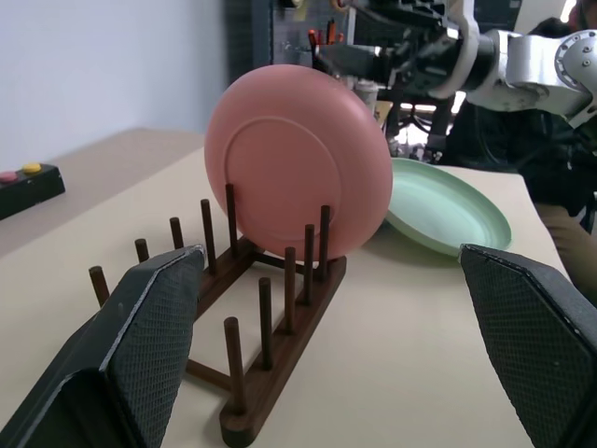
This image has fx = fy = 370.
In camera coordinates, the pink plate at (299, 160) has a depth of 31.2 cm.
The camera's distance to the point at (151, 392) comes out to 6.8 cm.
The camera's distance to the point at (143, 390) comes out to 6.5 cm.
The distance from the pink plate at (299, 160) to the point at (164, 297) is 24.8 cm.
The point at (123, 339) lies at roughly 6.1 cm from the camera.
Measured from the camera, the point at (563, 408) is 6.3 cm away.
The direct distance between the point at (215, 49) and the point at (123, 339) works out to 116.2 cm.
